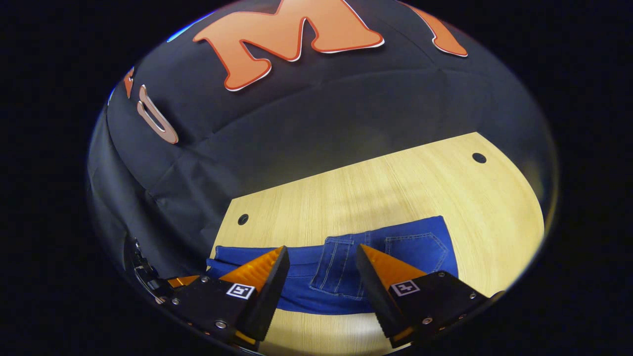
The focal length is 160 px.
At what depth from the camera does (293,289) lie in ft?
0.817

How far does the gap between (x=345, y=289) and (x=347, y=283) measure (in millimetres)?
16

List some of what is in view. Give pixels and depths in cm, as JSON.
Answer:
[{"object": "light wooden table", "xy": [376, 193], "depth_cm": 41.6}]

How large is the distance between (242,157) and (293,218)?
27.4 cm

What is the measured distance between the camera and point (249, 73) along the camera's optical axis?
0.788ft

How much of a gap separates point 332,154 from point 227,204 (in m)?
0.564

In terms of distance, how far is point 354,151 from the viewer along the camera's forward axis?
468 mm

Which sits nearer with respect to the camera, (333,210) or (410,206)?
(410,206)

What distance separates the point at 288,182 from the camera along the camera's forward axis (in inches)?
23.35

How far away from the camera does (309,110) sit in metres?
0.339

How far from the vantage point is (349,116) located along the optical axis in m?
0.358

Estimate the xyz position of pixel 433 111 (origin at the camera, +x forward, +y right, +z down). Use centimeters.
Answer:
(31.6, 32.9, -22.5)

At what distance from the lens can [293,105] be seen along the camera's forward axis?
0.327 metres

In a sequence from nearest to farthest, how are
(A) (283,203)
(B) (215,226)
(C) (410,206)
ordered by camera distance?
1. (C) (410,206)
2. (A) (283,203)
3. (B) (215,226)

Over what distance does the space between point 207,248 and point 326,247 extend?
87.3 cm

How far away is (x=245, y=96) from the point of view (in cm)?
28.9

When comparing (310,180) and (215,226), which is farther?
(215,226)

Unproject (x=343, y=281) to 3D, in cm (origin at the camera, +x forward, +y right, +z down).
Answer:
(23.0, 4.8, 20.3)
